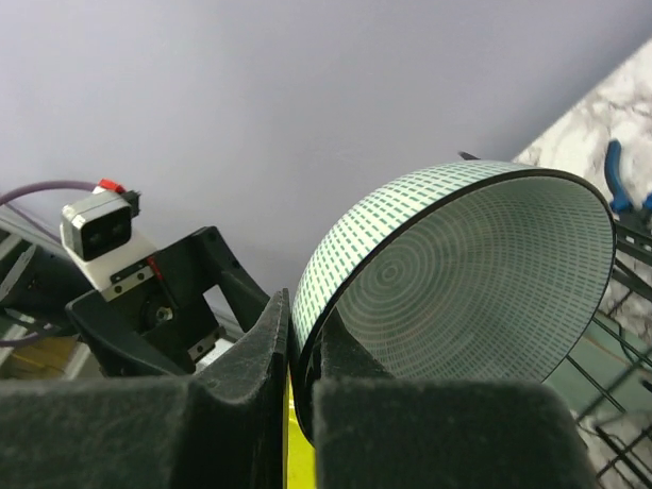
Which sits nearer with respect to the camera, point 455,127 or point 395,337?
point 395,337

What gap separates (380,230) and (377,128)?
614 millimetres

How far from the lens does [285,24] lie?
1.952 ft

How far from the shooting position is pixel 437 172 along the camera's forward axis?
112 mm

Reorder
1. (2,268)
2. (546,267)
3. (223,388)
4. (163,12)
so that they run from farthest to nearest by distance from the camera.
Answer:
(2,268), (163,12), (546,267), (223,388)

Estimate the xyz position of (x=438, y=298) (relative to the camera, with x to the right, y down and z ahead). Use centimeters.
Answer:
(4.7, 2.2, 17.3)

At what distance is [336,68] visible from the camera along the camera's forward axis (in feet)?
2.063

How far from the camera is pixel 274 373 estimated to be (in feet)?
0.291

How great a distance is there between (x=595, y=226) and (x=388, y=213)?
0.077m

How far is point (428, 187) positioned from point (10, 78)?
0.808 meters

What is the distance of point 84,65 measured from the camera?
643mm

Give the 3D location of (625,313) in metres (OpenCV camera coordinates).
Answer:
(0.278, 0.064, 0.382)

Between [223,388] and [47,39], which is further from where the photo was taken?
[47,39]

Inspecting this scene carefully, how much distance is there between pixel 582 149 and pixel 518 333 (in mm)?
486

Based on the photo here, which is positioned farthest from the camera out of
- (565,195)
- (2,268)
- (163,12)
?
(2,268)

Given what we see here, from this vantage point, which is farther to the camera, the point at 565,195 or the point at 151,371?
the point at 151,371

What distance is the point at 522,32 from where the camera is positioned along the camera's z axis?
58.4cm

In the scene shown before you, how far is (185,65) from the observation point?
25.05 inches

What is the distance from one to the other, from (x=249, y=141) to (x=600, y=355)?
1.892 ft

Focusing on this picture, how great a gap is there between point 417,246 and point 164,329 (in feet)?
0.810

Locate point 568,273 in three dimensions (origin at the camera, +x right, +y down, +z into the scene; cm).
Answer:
(8.7, 1.0, 14.9)

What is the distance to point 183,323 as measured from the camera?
34.7cm

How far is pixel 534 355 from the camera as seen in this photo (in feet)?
0.523
